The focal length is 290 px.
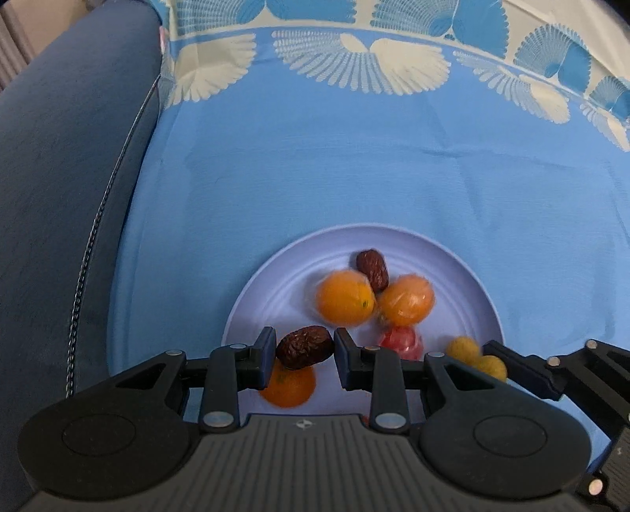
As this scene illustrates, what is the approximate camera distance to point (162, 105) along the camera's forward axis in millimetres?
309

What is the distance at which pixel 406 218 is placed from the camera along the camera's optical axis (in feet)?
0.802

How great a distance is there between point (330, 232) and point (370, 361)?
0.123 m

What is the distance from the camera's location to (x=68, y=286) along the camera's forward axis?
0.525ft

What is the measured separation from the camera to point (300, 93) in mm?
314

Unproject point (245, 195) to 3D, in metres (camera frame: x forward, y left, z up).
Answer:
(0.254, 0.054, 0.061)

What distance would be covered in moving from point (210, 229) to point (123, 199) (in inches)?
3.96

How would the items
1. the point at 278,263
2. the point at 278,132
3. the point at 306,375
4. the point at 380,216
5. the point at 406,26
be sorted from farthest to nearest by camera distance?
1. the point at 406,26
2. the point at 278,132
3. the point at 380,216
4. the point at 278,263
5. the point at 306,375

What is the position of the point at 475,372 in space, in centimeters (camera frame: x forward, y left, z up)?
(8.0, -5.5, -3.6)

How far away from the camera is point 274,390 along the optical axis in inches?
6.36

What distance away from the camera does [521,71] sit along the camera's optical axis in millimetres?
360

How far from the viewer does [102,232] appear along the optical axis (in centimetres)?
20.5

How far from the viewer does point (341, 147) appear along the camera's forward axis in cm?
27.8

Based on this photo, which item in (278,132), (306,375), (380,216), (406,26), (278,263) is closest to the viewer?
(306,375)

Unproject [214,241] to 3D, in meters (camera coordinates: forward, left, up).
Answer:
(0.234, 0.077, 0.018)

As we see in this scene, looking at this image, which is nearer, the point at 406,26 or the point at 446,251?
the point at 446,251

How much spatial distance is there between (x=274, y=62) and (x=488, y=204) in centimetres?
33.2

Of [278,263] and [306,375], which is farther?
[278,263]

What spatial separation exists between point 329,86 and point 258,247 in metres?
0.236

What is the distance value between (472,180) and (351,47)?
0.272 meters

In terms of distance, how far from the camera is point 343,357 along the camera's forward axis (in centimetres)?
11.0

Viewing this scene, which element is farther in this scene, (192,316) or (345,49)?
(345,49)

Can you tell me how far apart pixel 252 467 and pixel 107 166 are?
27.5 centimetres
